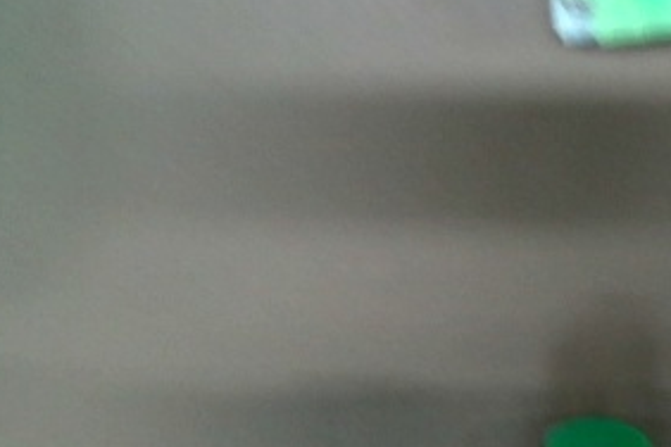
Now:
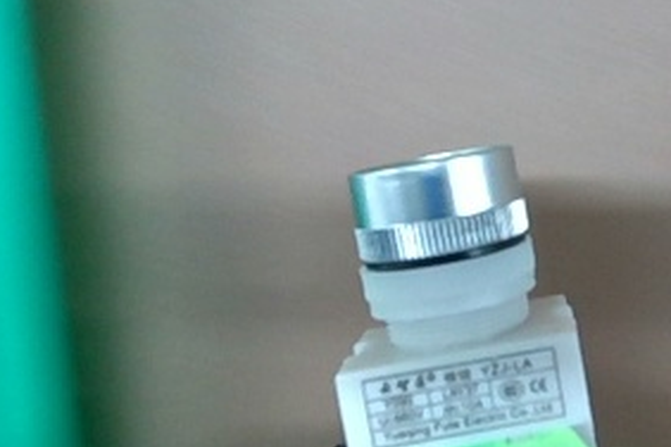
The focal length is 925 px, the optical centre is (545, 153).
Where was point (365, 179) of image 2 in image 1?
moved
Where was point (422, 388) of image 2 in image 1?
moved
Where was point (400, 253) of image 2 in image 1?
moved
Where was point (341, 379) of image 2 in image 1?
moved
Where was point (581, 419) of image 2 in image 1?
moved
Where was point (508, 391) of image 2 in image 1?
moved
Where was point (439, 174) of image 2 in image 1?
moved
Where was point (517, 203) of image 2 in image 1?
moved
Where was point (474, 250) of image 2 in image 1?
moved
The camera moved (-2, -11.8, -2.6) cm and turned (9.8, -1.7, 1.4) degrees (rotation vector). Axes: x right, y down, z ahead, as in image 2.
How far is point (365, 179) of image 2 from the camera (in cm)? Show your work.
Same point in image 1: it moved, so can't triangulate
Depth by eye ≈ 14.5 cm
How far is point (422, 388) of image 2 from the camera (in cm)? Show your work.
Same point in image 1: it moved, so can't triangulate
Depth by eye ≈ 13.9 cm
